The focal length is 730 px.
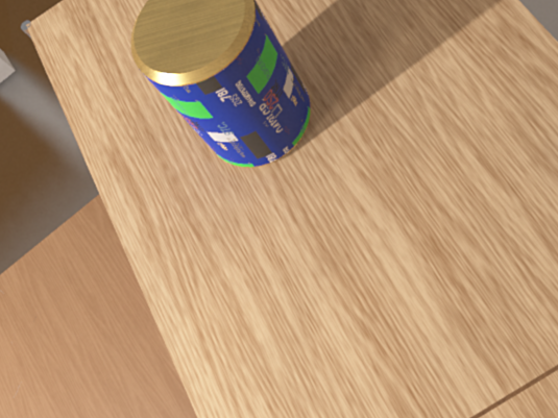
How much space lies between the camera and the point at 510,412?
65.1 cm

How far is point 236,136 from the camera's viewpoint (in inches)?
17.35

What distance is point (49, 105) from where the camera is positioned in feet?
7.621

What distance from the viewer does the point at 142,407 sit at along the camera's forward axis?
2.603 ft

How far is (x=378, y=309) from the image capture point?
419 millimetres

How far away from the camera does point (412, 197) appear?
0.438 metres

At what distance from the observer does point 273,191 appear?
0.472m

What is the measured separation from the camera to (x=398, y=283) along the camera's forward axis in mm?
420

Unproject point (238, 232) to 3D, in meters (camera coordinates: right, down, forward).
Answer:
(-0.026, 0.015, 0.469)

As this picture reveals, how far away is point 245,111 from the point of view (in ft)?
1.383
